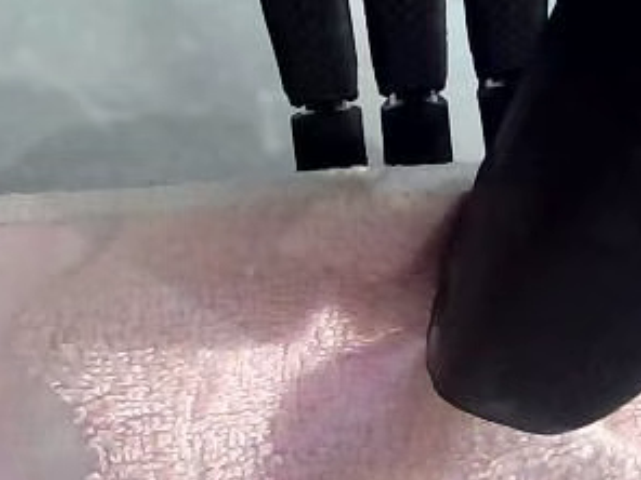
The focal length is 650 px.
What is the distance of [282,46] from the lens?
0.410 ft

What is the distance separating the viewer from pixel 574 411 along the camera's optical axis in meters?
0.083

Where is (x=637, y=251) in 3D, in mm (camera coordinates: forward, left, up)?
(61, -32, -1)

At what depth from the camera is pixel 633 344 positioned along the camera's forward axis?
0.071 metres

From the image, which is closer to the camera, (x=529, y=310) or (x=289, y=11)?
(x=529, y=310)

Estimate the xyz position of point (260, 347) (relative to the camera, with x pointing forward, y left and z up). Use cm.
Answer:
(11.8, 0.9, -1.8)

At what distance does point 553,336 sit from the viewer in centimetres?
7.6

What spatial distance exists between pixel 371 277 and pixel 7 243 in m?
0.083

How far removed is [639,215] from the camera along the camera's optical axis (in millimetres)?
58

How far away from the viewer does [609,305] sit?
68 millimetres

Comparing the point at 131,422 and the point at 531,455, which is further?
the point at 131,422

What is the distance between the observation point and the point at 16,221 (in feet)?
0.500

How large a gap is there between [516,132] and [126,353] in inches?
3.49

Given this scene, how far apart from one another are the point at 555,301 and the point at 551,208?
0.013 m

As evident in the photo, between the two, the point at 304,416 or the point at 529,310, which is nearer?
the point at 529,310

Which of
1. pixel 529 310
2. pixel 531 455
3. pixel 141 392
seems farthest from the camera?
pixel 141 392

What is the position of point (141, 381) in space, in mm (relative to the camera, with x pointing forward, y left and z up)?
(128, 30, -25)

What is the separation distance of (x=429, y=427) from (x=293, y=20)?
7.5 cm

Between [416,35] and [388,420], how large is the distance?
0.070 m

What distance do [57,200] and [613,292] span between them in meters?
0.119

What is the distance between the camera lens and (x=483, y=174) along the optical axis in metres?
0.076

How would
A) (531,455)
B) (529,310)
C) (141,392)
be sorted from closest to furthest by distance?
(529,310) → (531,455) → (141,392)

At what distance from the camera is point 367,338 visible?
11.2 centimetres
